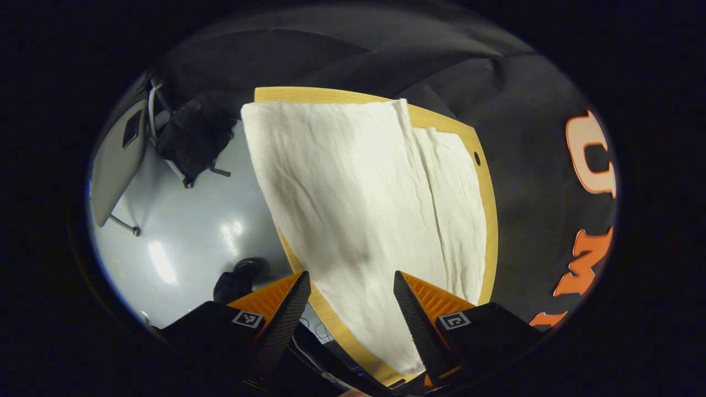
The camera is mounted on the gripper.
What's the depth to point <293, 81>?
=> 506 mm
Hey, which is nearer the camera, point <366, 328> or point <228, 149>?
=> Point <366, 328>
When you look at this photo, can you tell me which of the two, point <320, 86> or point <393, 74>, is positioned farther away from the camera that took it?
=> Point <320, 86>
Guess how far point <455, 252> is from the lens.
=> 308 mm
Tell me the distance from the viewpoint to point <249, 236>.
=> 749 mm
